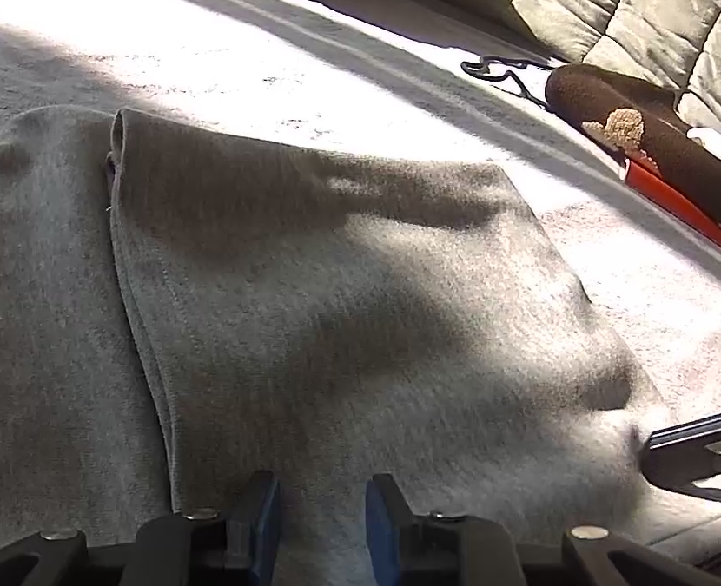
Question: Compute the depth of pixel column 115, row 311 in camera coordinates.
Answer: approximately 0.183m

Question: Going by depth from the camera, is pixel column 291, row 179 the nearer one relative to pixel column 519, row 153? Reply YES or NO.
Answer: YES

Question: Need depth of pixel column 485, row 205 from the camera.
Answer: approximately 0.294m

